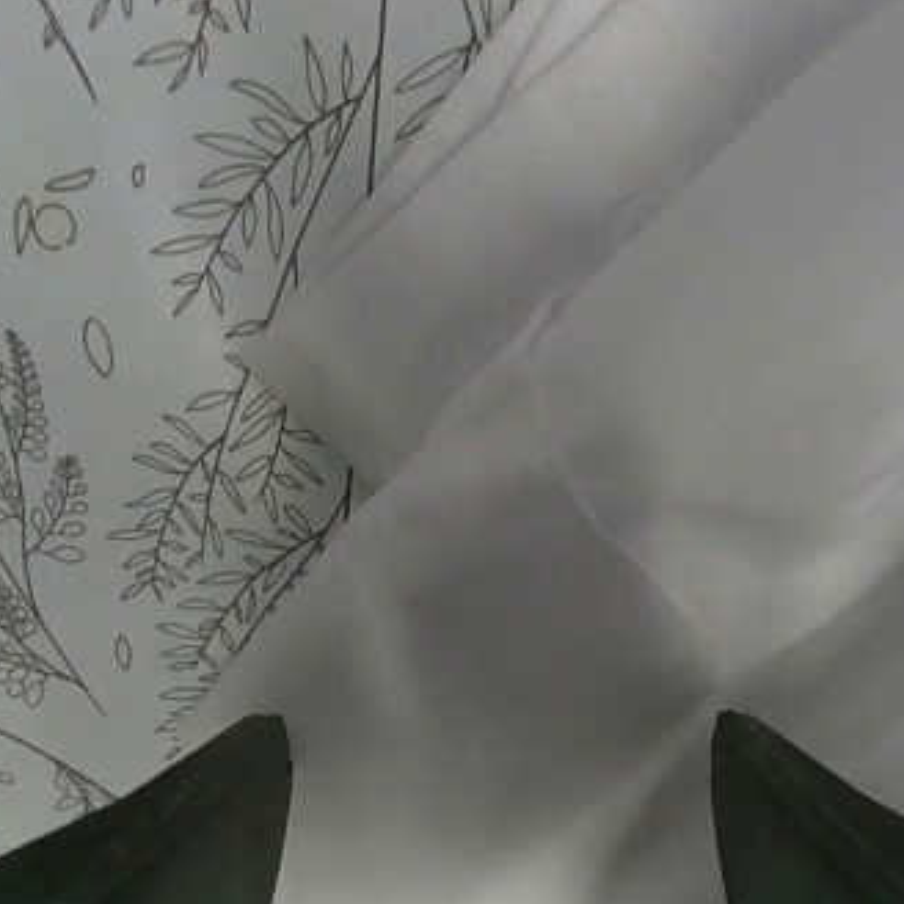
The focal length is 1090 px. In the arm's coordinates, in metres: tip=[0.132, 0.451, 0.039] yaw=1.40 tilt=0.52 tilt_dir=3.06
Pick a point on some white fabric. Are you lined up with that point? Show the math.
White fabric: pixel (497, 695)
Going straight down, the gripper lands at: (501, 712)
Offset right in the picture: about -0.001 m
Offset up in the picture: about 0.003 m
Picture right, in the arm's axes = (cos(yaw), sin(yaw)) = (cos(1.40), sin(1.40)) = (0.170, 0.985)
Picture up, in the arm's axes = (-sin(yaw), cos(yaw)) = (-0.985, 0.170)
Move = offset right * picture right + offset up * picture up = -0.001 * (0.170, 0.985) + 0.003 * (-0.985, 0.170) = (-0.003, 0.000) m
Goal = tip + move = (0.132, 0.451) + (-0.003, 0.000) = (0.129, 0.451) m
Distance to move = sqrt((-0.003)^2 + 0.000^2) = 0.003 m
Lined up (within 0.02 m)? 0.003 < 0.02, so yes
